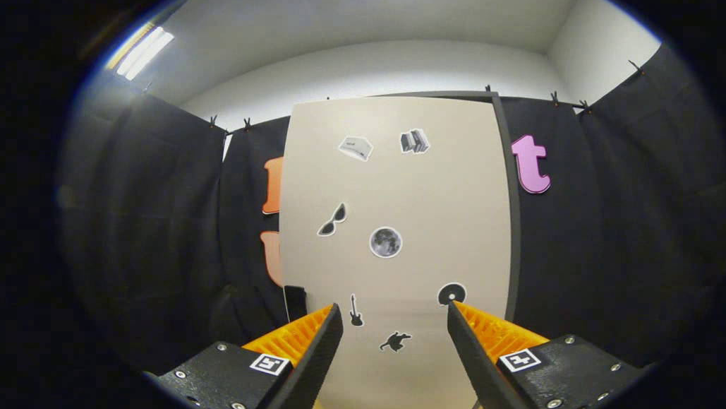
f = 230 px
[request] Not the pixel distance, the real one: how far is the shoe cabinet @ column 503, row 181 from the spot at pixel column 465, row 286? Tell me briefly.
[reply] Around 0.19 m.
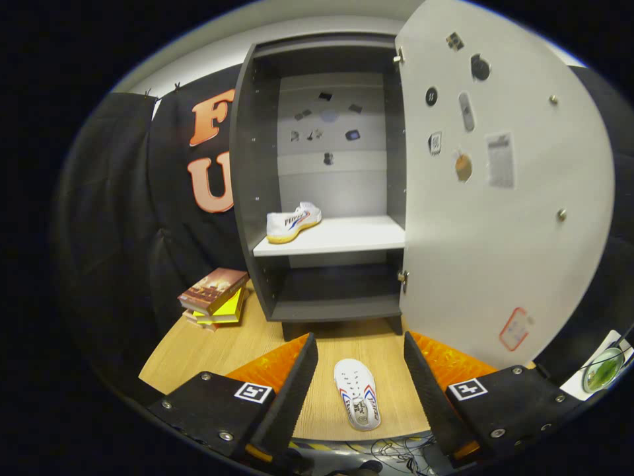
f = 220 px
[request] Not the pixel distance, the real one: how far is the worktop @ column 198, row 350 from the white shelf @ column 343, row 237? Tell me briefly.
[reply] Around 0.57 m.
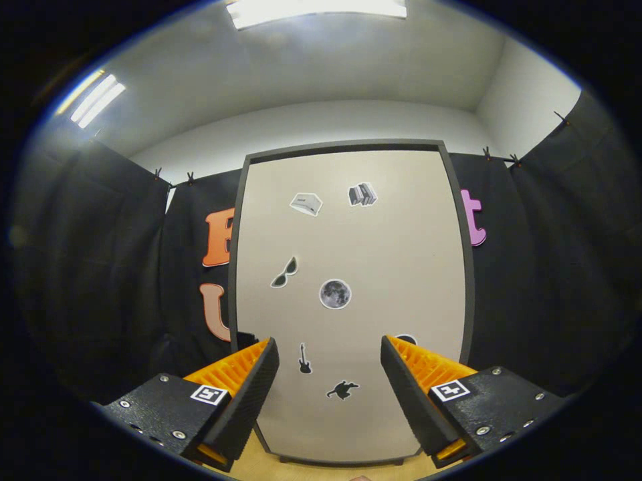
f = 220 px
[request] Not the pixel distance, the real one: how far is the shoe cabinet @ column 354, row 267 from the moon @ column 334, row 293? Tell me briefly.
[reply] Around 0.05 m.
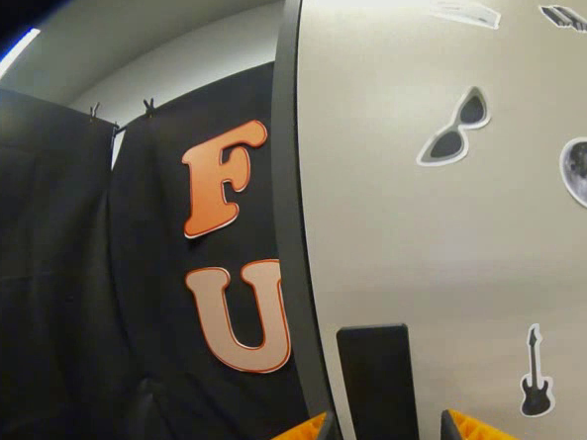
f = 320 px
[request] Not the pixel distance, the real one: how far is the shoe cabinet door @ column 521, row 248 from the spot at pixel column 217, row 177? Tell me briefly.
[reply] Around 0.81 m.
